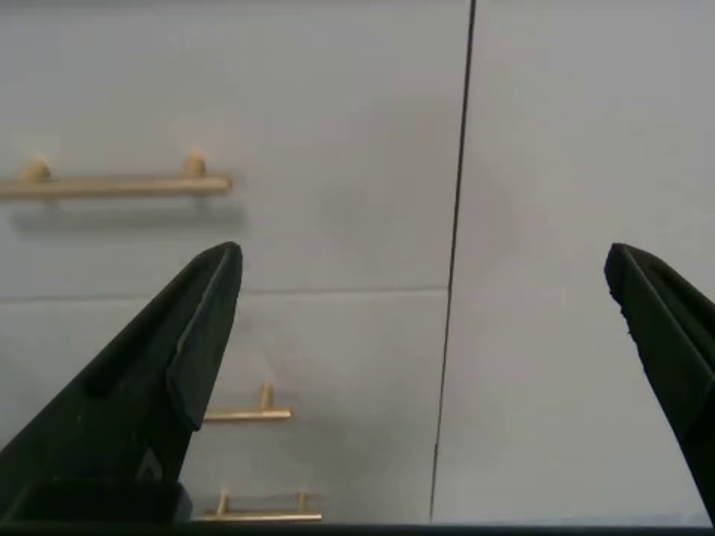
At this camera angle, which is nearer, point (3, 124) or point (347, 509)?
point (3, 124)

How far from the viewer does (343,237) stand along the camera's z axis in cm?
31.8

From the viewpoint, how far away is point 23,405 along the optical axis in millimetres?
451

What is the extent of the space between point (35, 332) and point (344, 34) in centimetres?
31.8

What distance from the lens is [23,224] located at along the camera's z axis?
1.004 feet

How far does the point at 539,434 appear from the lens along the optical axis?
51.8 cm

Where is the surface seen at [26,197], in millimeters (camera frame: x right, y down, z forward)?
(-171, -37, 264)

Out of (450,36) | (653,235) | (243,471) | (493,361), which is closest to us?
(450,36)

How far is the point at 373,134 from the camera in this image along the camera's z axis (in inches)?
10.47

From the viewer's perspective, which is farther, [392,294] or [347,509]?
[347,509]

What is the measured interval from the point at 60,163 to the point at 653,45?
31.4 centimetres

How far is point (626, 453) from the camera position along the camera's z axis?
56.1cm

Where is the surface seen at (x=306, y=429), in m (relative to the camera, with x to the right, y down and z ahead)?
(-0.051, 0.162, 0.493)

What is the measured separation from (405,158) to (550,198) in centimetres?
9.6

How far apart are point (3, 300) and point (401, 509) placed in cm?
53.4

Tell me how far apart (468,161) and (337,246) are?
0.10m

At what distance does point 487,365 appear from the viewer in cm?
42.3

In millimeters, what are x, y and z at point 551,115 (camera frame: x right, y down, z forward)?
(105, -82, 256)

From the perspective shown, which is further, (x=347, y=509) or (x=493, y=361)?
(x=347, y=509)

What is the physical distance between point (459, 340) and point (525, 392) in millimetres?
115

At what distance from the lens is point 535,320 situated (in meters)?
0.38

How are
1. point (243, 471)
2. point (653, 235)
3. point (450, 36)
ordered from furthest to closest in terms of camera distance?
1. point (243, 471)
2. point (653, 235)
3. point (450, 36)

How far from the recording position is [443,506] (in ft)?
2.17
